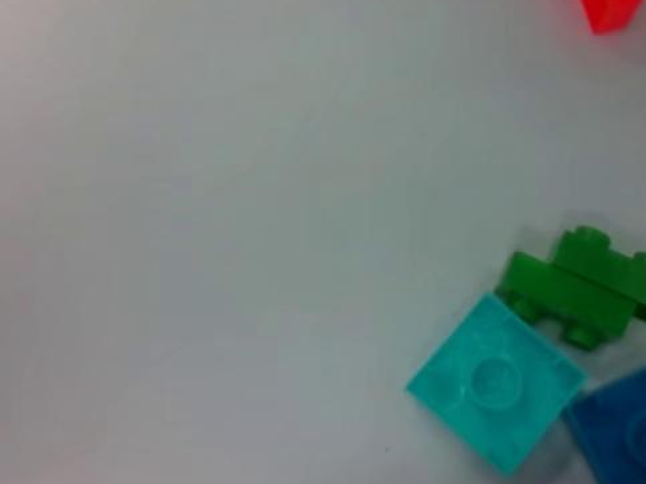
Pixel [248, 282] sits 21.1 cm from the camera.
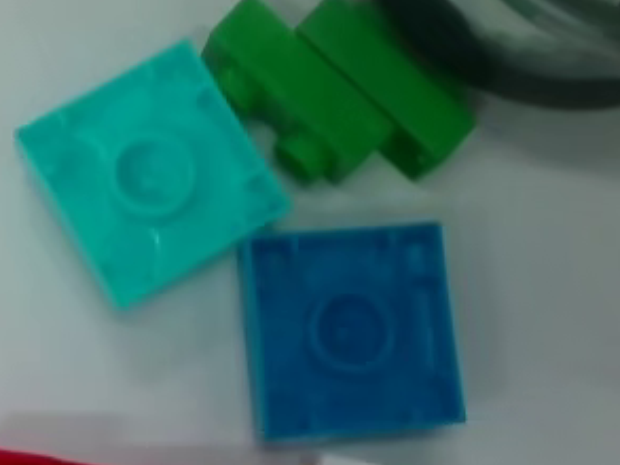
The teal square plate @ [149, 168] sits 19.5 cm from the camera.
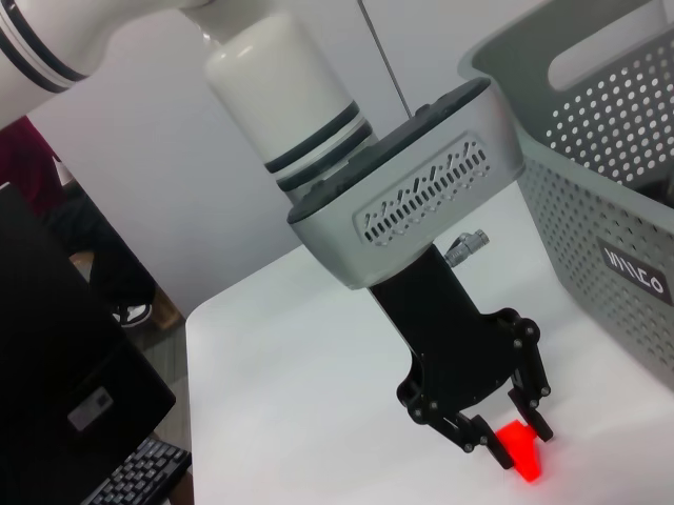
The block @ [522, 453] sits 36.8 cm from the camera.
